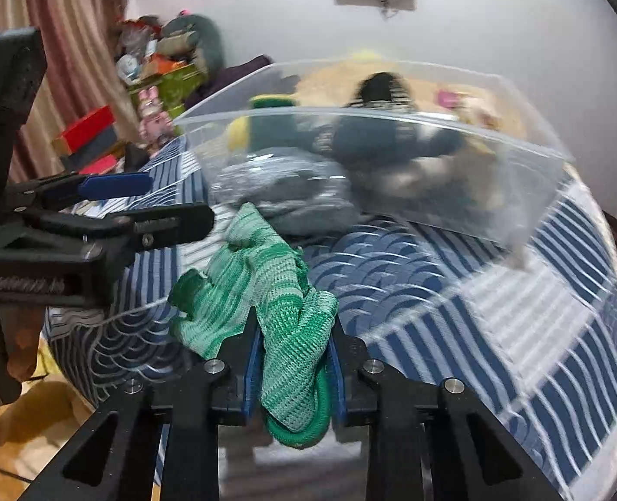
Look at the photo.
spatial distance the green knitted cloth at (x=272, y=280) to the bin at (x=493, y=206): 117 millimeters
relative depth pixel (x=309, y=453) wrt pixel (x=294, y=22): -1011 millimeters
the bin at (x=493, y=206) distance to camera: 115 millimeters
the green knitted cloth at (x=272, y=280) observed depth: 106 millimeters
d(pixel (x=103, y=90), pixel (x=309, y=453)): 1960 millimeters
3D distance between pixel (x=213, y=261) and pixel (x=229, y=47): 1811 millimeters
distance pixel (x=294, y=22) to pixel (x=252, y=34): 281 millimeters
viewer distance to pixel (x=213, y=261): 125 millimeters
